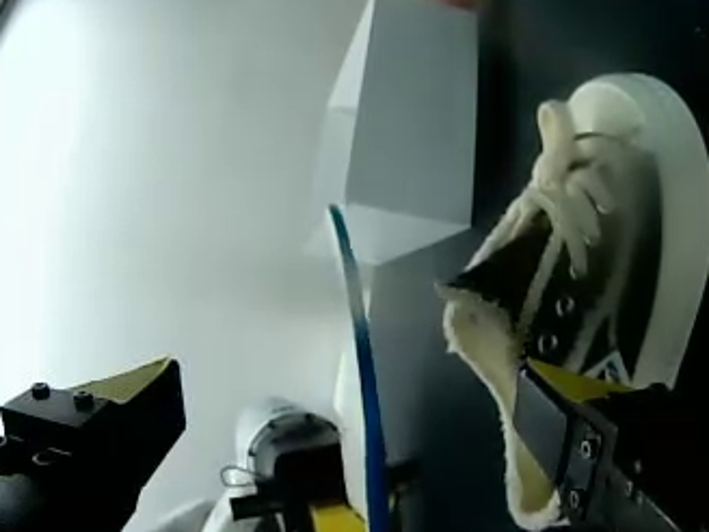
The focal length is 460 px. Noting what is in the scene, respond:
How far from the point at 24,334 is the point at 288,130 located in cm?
137.1

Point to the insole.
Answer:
(364, 409)

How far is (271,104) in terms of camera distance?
172.3 centimetres

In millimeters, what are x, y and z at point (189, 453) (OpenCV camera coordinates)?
(-628, 738, 1585)

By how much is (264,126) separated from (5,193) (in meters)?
1.158

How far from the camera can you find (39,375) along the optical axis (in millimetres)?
1477

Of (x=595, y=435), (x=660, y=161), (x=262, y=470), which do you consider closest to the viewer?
(x=595, y=435)

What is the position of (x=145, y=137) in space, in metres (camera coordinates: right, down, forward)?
(-0.824, -0.487, 1.615)

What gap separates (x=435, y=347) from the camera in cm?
51.9

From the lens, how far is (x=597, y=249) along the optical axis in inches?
7.26

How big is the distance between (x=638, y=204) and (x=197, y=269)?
1625 mm

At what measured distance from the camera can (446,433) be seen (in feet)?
1.476

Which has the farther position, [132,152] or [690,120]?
[132,152]

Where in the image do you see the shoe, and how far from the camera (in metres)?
(619, 236), 0.183 metres

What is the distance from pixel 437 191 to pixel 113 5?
1.934m

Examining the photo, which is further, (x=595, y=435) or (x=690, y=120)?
(x=690, y=120)

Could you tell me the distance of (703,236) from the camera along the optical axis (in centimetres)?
17.2

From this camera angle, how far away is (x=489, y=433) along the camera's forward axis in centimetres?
36.5

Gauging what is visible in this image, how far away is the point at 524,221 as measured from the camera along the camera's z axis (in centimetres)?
22.3
